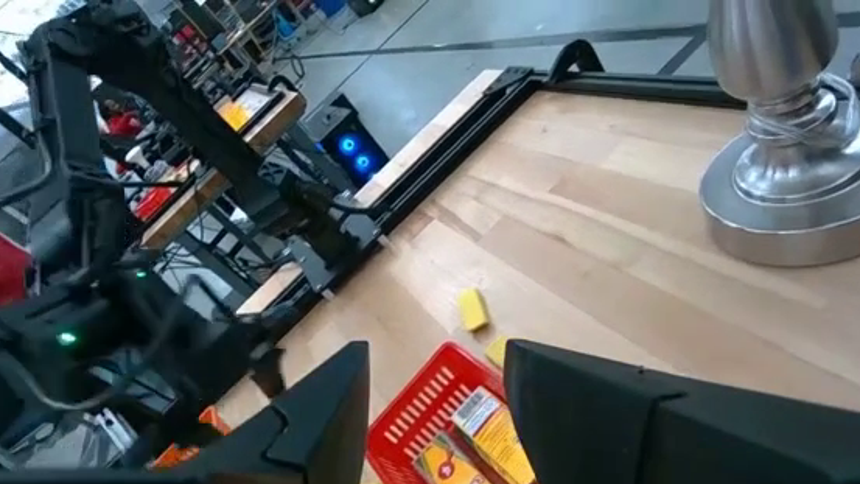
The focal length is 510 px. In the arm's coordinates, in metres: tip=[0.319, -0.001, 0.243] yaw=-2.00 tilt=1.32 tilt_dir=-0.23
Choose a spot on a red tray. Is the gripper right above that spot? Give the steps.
Red tray: at (451, 374)
Where the gripper would land: below the picture
Gap right in the picture ≈ -0.121 m
Gap up in the picture ≈ 0.202 m
Picture right, in the arm's axes = (cos(yaw), sin(yaw)) = (cos(-2.00), sin(-2.00)) = (-0.416, -0.909)
Picture up, in the arm's axes = (-sin(yaw), cos(yaw)) = (0.909, -0.416)
Move = gap right × picture right + gap up × picture up = -0.121 × (-0.416, -0.909) + 0.202 × (0.909, -0.416) = (0.234, 0.026) m
Target = tip + move = (0.319, -0.001) + (0.234, 0.026) = (0.553, 0.025) m
Length of the move = √(0.234² + 0.026²) = 0.235 m
Lined up (within 0.02 m)? 0.235 ≥ 0.02, so no
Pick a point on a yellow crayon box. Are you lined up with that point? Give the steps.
Yellow crayon box: at (482, 419)
Where the gripper would land: below the picture
Gap right in the picture ≈ -0.104 m
Gap up in the picture ≈ 0.158 m
Picture right, in the arm's axes = (cos(yaw), sin(yaw)) = (cos(-2.00), sin(-2.00)) = (-0.416, -0.909)
Picture up, in the arm's axes = (-sin(yaw), cos(yaw)) = (0.909, -0.416)
Move = gap right × picture right + gap up × picture up = -0.104 × (-0.416, -0.909) + 0.158 × (0.909, -0.416) = (0.187, 0.029) m
Target = tip + move = (0.319, -0.001) + (0.187, 0.029) = (0.506, 0.028) m
Length of the move = √(0.187² + 0.029²) = 0.189 m
Lined up (within 0.02 m)? 0.189 ≥ 0.02, so no
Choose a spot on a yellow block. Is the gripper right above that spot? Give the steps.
Yellow block: at (468, 301)
Where the gripper would land: below the picture
Gap right in the picture ≈ -0.108 m
Gap up in the picture ≈ 0.307 m
Picture right, in the arm's axes = (cos(yaw), sin(yaw)) = (cos(-2.00), sin(-2.00)) = (-0.416, -0.909)
Picture up, in the arm's axes = (-sin(yaw), cos(yaw)) = (0.909, -0.416)
Move = gap right × picture right + gap up × picture up = -0.108 × (-0.416, -0.909) + 0.307 × (0.909, -0.416) = (0.324, -0.030) m
Target = tip + move = (0.319, -0.001) + (0.324, -0.030) = (0.643, -0.031) m
Length of the move = √(0.324² + (-0.030)²) = 0.325 m
Lined up (within 0.02 m)? 0.325 ≥ 0.02, so no
